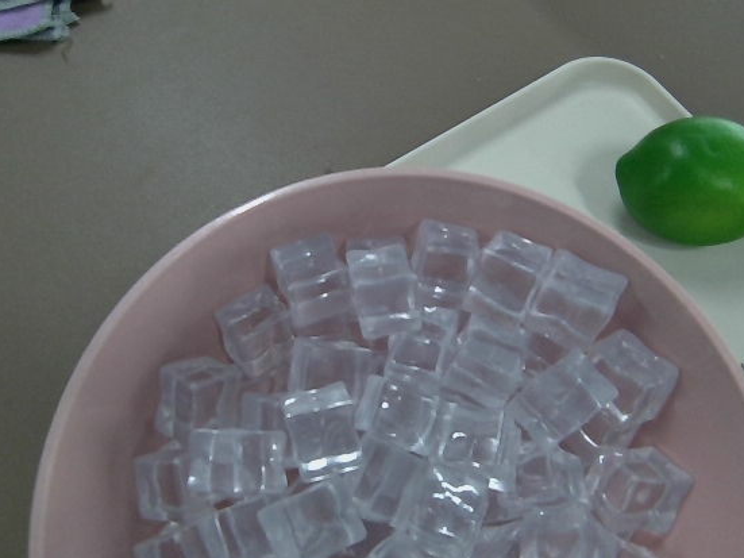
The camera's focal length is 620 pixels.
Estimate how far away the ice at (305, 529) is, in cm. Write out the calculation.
Actual size: about 2.9 cm
Edges: (270, 545), (354, 509)
Apparent size = sqrt((354 - 270)^2 + (545 - 509)^2) = 91 px
Distance = focal length * actual size / apparent size = 620 * 2.9 / 91 = 19.8 cm
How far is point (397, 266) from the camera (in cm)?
20.8
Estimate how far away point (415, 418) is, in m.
0.206
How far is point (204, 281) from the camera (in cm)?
20.0
